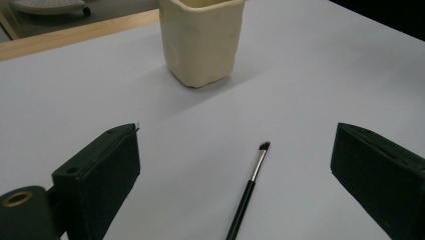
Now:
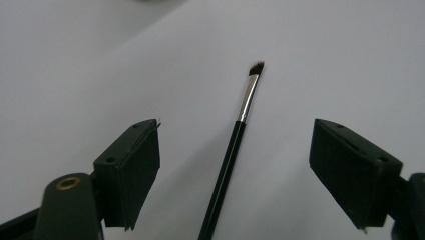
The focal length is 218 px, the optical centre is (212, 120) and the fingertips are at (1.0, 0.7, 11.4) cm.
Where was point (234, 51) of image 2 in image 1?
[249, 132]
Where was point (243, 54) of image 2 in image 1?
[255, 135]
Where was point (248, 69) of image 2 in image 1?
[258, 145]
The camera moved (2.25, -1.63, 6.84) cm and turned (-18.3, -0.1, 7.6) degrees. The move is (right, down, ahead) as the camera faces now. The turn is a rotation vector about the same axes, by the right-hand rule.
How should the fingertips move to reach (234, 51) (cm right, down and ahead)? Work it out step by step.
In image 1: (249, 132)
Lens distortion: small, but there's too little parallax to triangulate reliably
Depth by eye ≈ 17.7 cm
Right of the camera = (x - centre x) × depth / focal length = (234 - 212) × 17.7 / 218 = 1.8 cm
Down from the camera = (y - centre y) × depth / focal length = (51 - 120) × 17.7 / 218 = -5.6 cm
From the fingertips = (right, down, depth) - fingertips = (1.8, -5.6, 17.7) - (1.0, 0.7, 11.4) = (0.8, -6.3, 6.3) cm
Would closing now pinch that exact spot? no
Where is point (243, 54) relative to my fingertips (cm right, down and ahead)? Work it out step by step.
In image 1: (255, 135)
Lens distortion: small
Without the rotation = (255, 135) rotated by (18.3, 0.1, -7.6) degrees = (254, 58)
Shift in x = 254 - 243 = 11 px
Pixels from centre = 254 - 212 = 42 px
Depth = (focal length × move right - pixels from centre × move ahead) / shift = (218 × 2.25 - 42 × 6.84) / 11 = (490.5 - 287.28) / 11 = 203.22 / 11 = 18.5 cm
Right of the camera = (x - centre x) × depth / focal length = (243 - 212) × 18.5 / 218 = 2.6 cm
Down from the camera = (y - centre y) × depth / focal length = (54 - 120) × 18.5 / 218 = -5.6 cm
From the fingertips = (right, down, depth) - fingertips = (2.6, -5.6, 18.5) - (1.0, 0.7, 11.4) = (1.6, -6.3, 7.1) cm
Would closing now pinch that exact spot? no
